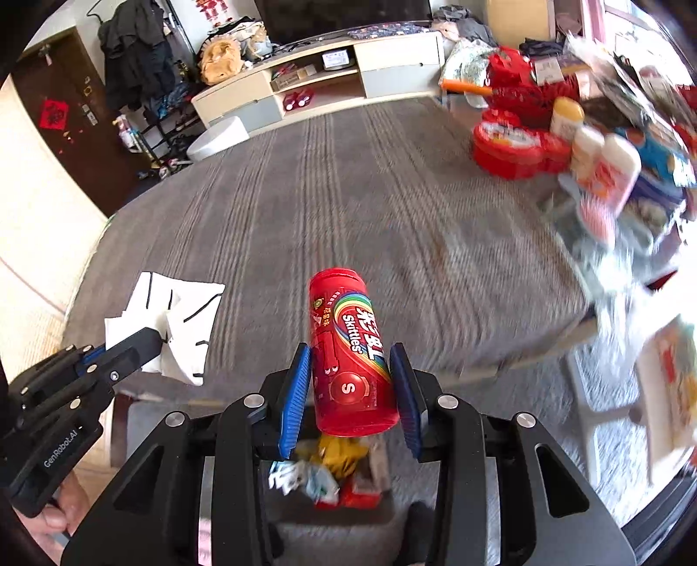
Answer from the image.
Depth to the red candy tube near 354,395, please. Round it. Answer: roughly 10 cm
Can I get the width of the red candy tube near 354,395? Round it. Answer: roughly 3 cm
